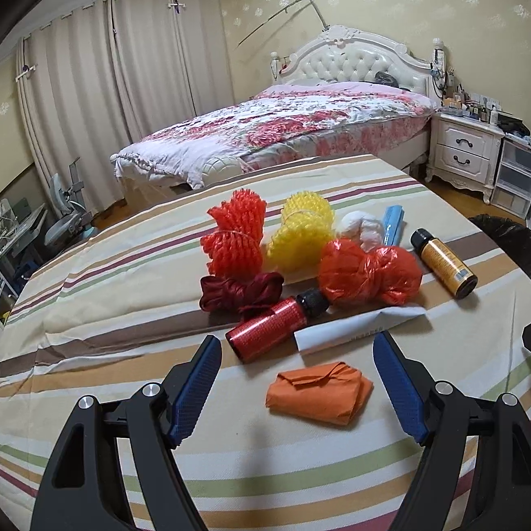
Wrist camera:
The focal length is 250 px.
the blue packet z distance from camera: 22.4 centimeters
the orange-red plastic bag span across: 4.0 centimeters
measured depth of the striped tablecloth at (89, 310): 21.3 centimeters
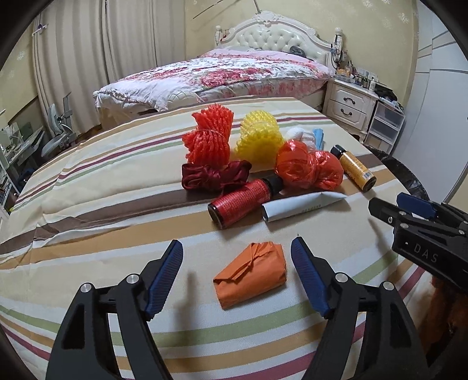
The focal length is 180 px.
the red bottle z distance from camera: 14.5 centimeters
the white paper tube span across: 1.7 centimeters
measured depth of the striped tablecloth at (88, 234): 14.0 centimeters
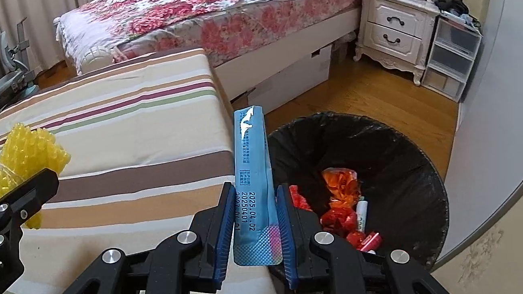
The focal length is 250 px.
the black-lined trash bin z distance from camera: 32.0 centimeters
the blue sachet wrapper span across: 1.9 centimeters
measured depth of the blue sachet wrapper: 12.5 centimeters
